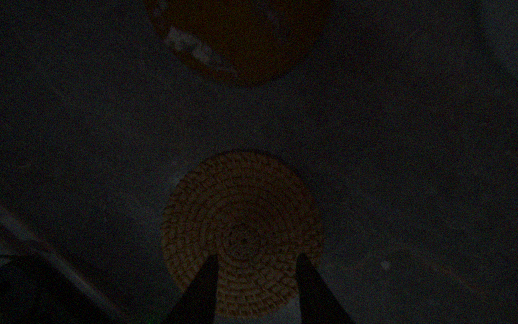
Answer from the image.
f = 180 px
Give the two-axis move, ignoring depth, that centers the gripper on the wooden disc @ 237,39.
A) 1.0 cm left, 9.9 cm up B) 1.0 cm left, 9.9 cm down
A
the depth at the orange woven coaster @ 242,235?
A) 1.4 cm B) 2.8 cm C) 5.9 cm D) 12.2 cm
D
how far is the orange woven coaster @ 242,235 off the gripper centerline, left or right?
0.8 cm left
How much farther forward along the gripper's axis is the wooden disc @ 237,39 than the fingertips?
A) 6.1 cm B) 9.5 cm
A
